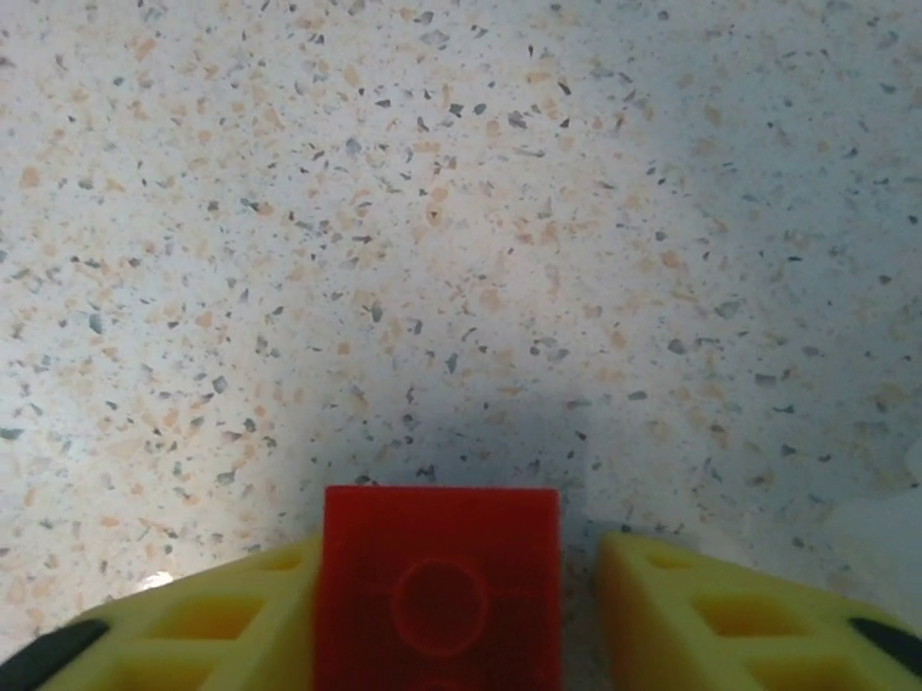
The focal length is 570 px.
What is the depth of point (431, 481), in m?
0.099
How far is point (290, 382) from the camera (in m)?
0.104
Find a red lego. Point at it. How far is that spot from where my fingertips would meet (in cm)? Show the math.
Where the fingertips would meet: at (471, 560), depth ≈ 9.3 cm
Red lego: at (440, 583), depth ≈ 7.5 cm
Forward = object depth - fingertip depth = 7.5 - 9.3 = -1.8 cm
Right of the fingertips ≈ -0.4 cm
Down from the fingertips ≈ -0.4 cm
Straight-line distance = sqrt(forward^2 + right^2 + down^2) = sqrt((-1.8)^2 + (-0.4)^2 + (-0.4)^2) = 1.9 cm
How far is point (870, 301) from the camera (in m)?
0.099
